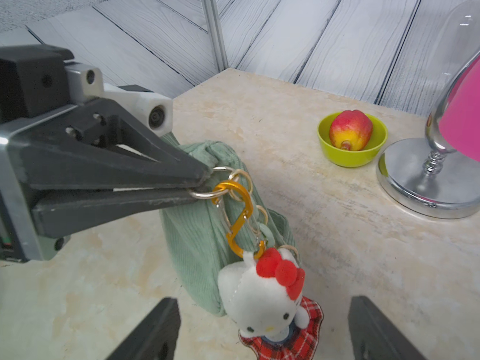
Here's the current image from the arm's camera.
Say the gripper slides left. Does it end up farther from the chrome stand at (430, 178)? Yes or no?
Yes
Moving the chrome stand at (430, 178) so it sits at the plush cat keychain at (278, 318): farther from the camera, or closer to the camera?
closer
To get the chrome stand at (430, 178) to the plush cat keychain, which way does it have to go in the frame: down or up?
down
Toward the red-yellow fruit at (352, 126): must the plush cat keychain shift left or right in the frame?
right
If the robot picked up the plush cat keychain and carried it to the red-yellow fruit at (352, 126), would that object end up farther from the camera or closer to it than where it started?
farther
